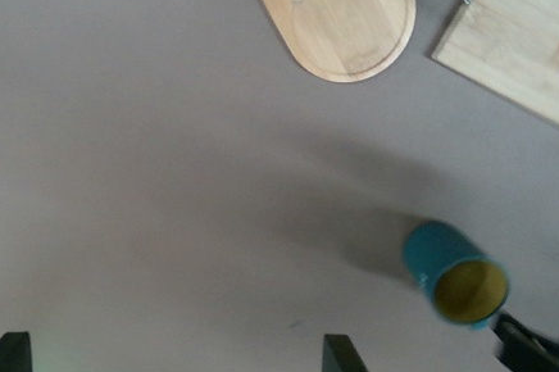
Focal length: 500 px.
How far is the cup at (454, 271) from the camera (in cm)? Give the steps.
Actual size ≈ 7.6 cm
Opposite edges: (430, 301), (476, 245)
Size in pixels = √((476 - 430)² + (301 - 245)²) = 72 px
Depth = focal length × actual size / size in pixels = 500 × 7.6 / 72 = 52.8 cm
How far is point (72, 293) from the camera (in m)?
0.64
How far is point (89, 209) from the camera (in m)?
0.60
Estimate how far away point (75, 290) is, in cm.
63.7
